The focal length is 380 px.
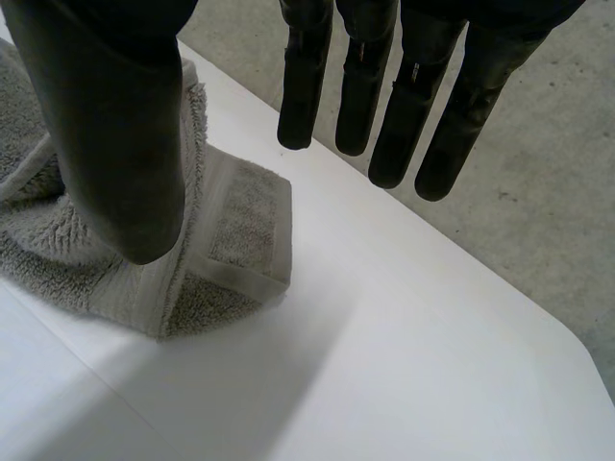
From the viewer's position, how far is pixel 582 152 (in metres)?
0.53

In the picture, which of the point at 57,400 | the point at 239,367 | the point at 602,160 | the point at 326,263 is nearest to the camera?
the point at 57,400

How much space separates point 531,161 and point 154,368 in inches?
22.52

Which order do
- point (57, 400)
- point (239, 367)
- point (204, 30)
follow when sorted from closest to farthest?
point (57, 400) → point (239, 367) → point (204, 30)

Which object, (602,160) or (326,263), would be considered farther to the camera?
(602,160)

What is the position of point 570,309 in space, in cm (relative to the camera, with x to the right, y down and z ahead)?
(41.9, 13.0, 59.1)

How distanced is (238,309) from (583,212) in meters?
0.54

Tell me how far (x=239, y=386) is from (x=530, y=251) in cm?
54.7

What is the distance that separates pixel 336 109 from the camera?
642mm

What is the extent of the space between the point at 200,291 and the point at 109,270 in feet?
0.20

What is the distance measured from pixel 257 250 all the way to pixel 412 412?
0.545ft

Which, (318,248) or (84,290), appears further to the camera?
(318,248)

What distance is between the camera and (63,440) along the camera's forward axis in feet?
0.50

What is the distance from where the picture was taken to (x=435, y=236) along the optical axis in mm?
601

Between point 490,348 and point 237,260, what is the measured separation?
0.948 ft

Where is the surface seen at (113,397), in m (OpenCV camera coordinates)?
(-0.088, 0.079, 0.174)

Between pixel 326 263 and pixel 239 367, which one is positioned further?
pixel 326 263

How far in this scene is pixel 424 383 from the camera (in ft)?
0.96

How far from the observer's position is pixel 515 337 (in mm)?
454

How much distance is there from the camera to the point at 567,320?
0.60 m

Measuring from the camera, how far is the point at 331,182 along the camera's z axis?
541 mm

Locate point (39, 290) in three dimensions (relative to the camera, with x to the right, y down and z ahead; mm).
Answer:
(-135, 32, 192)

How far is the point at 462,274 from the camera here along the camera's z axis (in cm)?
53.1
